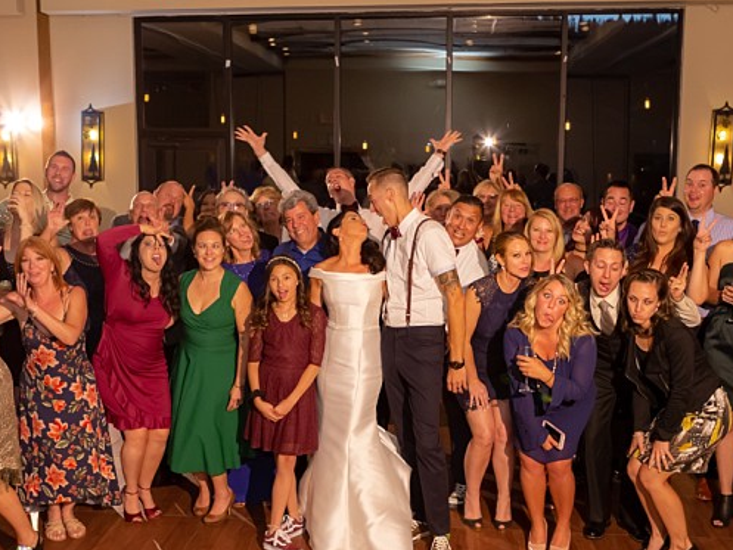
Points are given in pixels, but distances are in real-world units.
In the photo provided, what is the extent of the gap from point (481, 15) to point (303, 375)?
5779 millimetres

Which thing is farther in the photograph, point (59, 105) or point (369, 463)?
point (59, 105)

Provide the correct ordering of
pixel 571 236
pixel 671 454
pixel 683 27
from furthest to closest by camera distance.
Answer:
pixel 683 27
pixel 571 236
pixel 671 454

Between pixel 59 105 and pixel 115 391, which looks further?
pixel 59 105

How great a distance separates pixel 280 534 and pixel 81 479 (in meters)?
0.97

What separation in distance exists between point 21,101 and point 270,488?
608cm

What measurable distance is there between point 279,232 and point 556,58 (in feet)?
15.2

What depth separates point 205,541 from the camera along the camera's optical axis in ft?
14.1

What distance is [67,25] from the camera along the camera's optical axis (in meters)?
9.13

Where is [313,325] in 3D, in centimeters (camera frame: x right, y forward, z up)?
(-24, 408, -23)

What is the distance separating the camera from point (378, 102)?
31.0 ft

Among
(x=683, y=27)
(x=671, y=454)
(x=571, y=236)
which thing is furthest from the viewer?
(x=683, y=27)

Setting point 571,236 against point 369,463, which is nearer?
point 369,463

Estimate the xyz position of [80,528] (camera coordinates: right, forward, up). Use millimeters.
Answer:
(-1389, 4327, -1231)

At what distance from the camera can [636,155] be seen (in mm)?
9226

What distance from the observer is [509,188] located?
5633 mm

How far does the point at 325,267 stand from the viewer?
411cm

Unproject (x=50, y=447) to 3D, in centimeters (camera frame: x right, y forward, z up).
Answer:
(-146, 412, -80)

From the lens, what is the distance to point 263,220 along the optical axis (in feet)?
18.3

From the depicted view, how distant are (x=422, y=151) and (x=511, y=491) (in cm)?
511

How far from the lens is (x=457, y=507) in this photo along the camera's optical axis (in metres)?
4.76

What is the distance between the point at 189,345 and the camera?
4.36m

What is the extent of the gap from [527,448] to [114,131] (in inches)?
259
